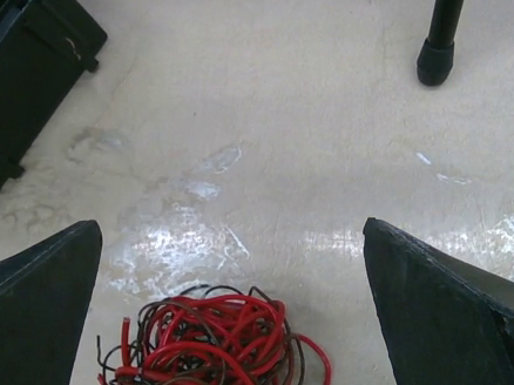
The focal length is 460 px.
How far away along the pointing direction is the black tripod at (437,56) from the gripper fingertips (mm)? Around 124 mm.
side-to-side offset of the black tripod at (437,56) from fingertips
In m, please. Right 0.110 m.
